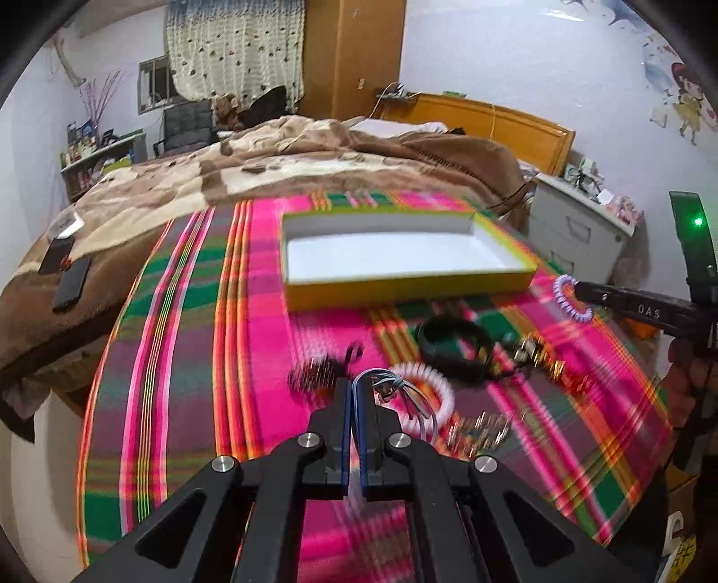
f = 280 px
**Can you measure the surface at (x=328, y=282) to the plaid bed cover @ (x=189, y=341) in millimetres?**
Approximately 129 mm

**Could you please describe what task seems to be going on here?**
Someone seems to be using handheld grippers to pick up small accessories, perhaps to put them away.

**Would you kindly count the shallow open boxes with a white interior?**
There is one shallow open box with a white interior.

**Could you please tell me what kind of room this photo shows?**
It appears to be a bedroom, with a bed and a wooden headboard in the background.

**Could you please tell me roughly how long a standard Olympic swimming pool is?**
A standard Olympic swimming pool is 50 metres long.

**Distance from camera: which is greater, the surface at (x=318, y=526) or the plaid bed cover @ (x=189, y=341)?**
The plaid bed cover @ (x=189, y=341)

